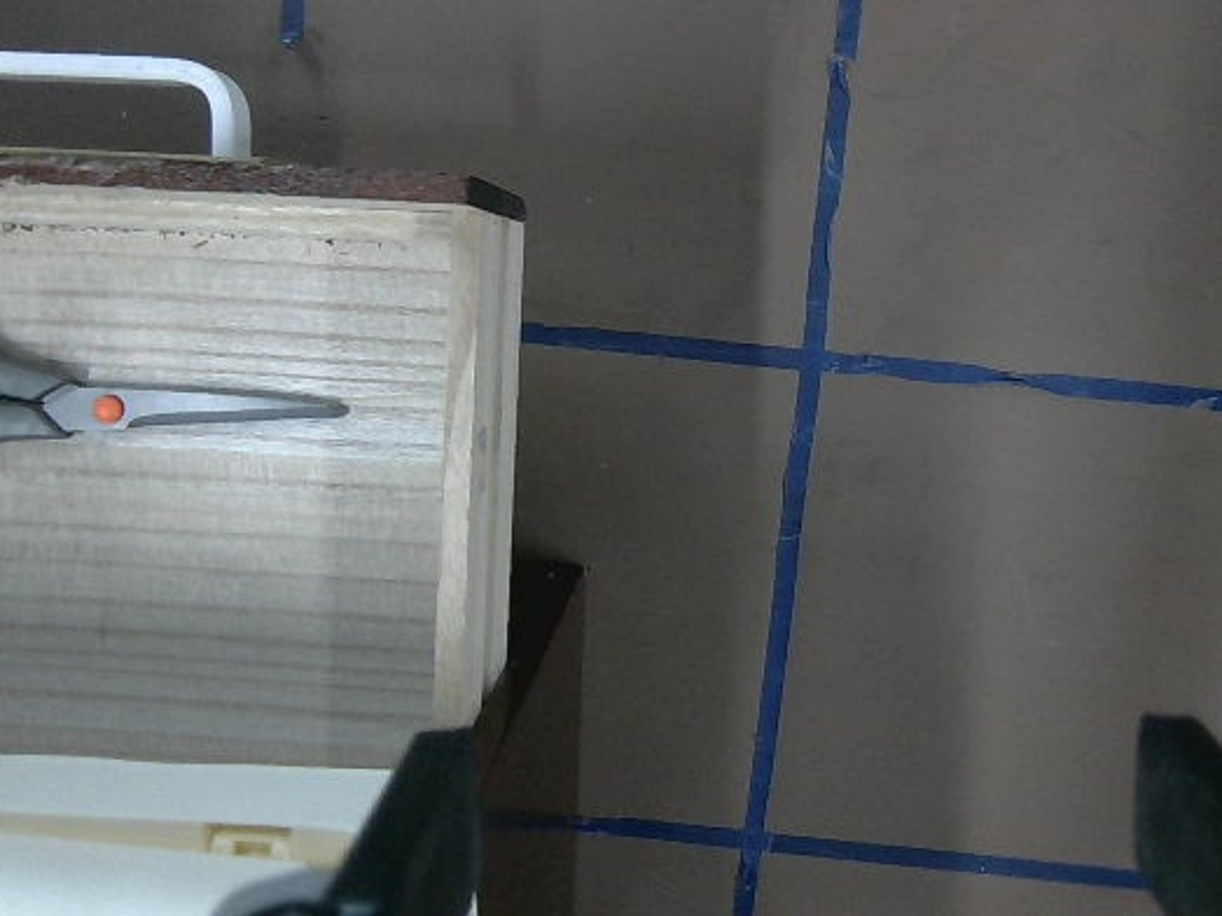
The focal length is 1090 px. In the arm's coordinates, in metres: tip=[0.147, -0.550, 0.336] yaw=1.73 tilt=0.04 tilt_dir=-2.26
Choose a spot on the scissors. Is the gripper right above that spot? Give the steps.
Scissors: at (15, 400)
Going straight down, the gripper lands at: (764, 419)
Offset right in the picture ≈ -0.265 m
Offset up in the picture ≈ 0.029 m
Picture right, in the arm's axes = (cos(yaw), sin(yaw)) = (cos(1.73), sin(1.73)) = (-0.159, 0.987)
Picture up, in the arm's axes = (-sin(yaw), cos(yaw)) = (-0.987, -0.159)
Move = offset right · picture right + offset up · picture up = -0.265 · (-0.159, 0.987) + 0.029 · (-0.987, -0.159) = (0.014, -0.266) m
Target = tip + move = (0.147, -0.550) + (0.014, -0.266) = (0.161, -0.816) m
Distance to move = √(0.014² + (-0.266)²) = 0.266 m
Lined up (within 0.02 m)? 0.266 ≥ 0.02, so no
